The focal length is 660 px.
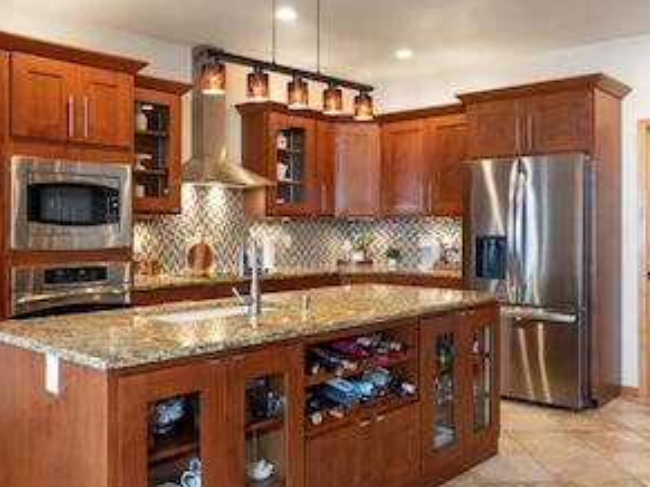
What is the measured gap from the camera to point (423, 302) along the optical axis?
326cm

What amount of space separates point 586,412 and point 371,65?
3425 millimetres

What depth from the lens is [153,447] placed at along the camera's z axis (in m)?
2.06

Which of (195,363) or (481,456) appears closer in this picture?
(195,363)

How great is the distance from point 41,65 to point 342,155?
10.1 feet

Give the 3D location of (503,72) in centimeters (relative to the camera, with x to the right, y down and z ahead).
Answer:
(158, -152, 581)

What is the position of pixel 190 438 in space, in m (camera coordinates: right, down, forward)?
(-0.43, 0.63, 2.16)

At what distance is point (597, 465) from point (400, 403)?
1393 millimetres

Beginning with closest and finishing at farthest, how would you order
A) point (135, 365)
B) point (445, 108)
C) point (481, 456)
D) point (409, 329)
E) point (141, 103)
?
point (135, 365), point (409, 329), point (481, 456), point (141, 103), point (445, 108)

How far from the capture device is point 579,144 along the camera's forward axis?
4729mm

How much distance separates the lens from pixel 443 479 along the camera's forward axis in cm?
340

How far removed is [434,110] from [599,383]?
2638 millimetres

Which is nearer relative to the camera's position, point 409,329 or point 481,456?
point 409,329

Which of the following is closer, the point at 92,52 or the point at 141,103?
the point at 92,52

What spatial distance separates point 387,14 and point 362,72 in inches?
72.0

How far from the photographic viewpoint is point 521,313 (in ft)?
16.2

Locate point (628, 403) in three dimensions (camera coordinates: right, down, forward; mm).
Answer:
(2265, 1183, 5008)

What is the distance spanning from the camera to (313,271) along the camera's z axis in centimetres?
580

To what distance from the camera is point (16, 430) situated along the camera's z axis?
229cm

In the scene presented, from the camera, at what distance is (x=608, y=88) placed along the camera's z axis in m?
4.85

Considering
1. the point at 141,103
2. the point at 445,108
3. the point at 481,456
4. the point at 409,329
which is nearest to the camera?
the point at 409,329

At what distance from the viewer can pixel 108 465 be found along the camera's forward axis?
75.4 inches

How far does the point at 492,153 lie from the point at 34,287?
3.42 metres
